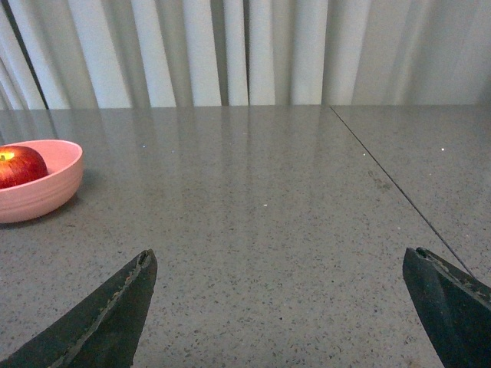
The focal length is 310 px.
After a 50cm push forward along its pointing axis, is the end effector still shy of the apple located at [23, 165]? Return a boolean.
False
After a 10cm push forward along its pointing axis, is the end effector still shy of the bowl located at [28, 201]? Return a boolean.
True
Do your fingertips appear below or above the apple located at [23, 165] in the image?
Below
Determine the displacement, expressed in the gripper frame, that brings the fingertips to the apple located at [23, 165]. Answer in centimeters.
Left: 25.0cm, then down: 7.3cm, then forward: 21.9cm
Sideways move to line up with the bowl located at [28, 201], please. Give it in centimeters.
Left: 22.3cm
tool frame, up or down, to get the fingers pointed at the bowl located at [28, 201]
Down
